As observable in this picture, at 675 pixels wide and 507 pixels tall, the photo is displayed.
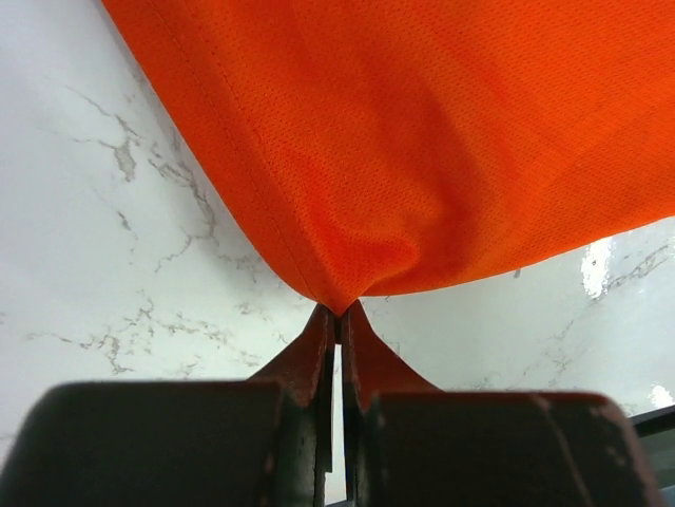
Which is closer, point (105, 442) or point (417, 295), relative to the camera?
point (105, 442)

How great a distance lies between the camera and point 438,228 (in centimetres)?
14.4

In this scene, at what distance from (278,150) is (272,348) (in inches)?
3.72

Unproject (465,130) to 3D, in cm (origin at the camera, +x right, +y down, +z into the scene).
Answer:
(3.7, -3.7, 12.3)

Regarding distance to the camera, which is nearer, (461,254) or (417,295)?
(461,254)

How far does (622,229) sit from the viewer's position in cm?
15.7

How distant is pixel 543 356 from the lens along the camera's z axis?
21.8cm

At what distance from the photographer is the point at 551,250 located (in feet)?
0.515

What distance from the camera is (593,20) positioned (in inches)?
4.46

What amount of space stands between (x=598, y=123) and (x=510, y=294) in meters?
0.079

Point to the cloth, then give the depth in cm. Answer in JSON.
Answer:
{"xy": [422, 148], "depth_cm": 12.8}

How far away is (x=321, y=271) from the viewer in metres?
0.140

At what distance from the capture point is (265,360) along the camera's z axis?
0.610 feet

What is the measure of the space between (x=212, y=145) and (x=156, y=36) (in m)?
0.030

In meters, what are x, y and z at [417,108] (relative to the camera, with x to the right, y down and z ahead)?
(0.021, -0.043, 0.120)

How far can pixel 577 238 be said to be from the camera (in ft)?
0.511

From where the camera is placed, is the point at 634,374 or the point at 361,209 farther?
the point at 634,374

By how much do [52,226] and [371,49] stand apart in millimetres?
112
